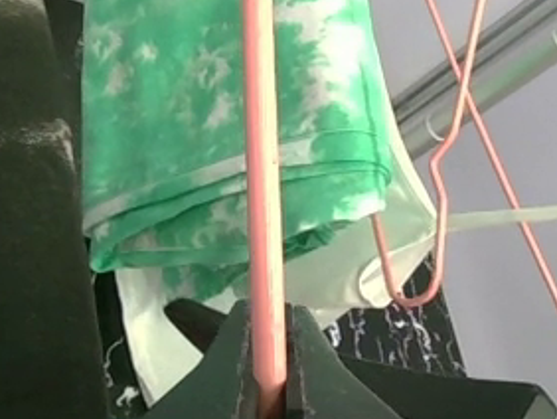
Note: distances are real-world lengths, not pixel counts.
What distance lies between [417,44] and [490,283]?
0.320 metres

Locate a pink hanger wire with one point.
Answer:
[263,141]

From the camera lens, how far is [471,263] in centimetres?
97.4

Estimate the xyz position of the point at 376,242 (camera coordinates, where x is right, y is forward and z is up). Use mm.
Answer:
(66, 518, -22)

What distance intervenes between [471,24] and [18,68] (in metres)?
0.834

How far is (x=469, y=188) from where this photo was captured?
3.270 feet

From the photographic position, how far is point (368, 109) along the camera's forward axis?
43.8 cm

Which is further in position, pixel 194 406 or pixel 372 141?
pixel 372 141

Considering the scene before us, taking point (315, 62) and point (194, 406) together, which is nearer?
point (194, 406)

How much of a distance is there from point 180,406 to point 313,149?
0.341 meters

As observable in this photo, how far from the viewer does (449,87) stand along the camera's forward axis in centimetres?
103.1

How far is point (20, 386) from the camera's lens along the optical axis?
165 mm

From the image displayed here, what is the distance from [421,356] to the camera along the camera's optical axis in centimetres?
89.0

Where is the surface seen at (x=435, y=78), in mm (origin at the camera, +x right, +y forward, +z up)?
(214, 1049, 179)

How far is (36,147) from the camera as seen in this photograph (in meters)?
0.194

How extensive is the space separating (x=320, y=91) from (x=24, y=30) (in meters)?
0.246

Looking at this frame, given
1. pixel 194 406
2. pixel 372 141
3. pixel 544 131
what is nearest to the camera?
pixel 194 406

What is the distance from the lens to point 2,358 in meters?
0.166
